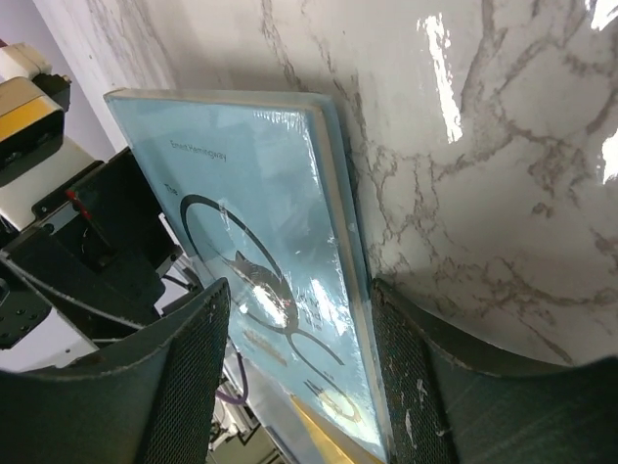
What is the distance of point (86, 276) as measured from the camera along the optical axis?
199mm

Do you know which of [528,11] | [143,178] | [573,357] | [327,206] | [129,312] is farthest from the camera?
[143,178]

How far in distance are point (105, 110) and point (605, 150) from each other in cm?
59.2

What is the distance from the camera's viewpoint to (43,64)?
183mm

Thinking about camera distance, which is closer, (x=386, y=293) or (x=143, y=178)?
(x=386, y=293)

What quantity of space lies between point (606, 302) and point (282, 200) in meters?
0.098

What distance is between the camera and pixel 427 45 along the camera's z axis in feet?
0.265

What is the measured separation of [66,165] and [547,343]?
24.4 centimetres

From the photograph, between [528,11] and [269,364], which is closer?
[528,11]

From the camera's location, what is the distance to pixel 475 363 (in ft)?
0.228

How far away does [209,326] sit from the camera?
11.2 centimetres

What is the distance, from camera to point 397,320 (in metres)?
0.106

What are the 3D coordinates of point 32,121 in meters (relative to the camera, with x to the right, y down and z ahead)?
(-0.127, -0.051, 0.173)

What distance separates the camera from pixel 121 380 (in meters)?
0.062

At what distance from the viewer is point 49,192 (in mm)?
212

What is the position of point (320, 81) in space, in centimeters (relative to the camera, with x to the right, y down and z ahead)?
(0.3, -4.5, 11.6)

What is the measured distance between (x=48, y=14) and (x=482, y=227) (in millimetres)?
649

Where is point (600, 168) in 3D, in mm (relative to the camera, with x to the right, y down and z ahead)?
(50, -11, 66)

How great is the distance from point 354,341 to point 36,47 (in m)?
0.774

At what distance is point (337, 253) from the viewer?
13.4cm

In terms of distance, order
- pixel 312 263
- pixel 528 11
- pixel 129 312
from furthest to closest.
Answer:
pixel 129 312 → pixel 312 263 → pixel 528 11

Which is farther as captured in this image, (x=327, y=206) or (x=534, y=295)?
(x=327, y=206)

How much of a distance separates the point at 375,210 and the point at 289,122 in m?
0.039
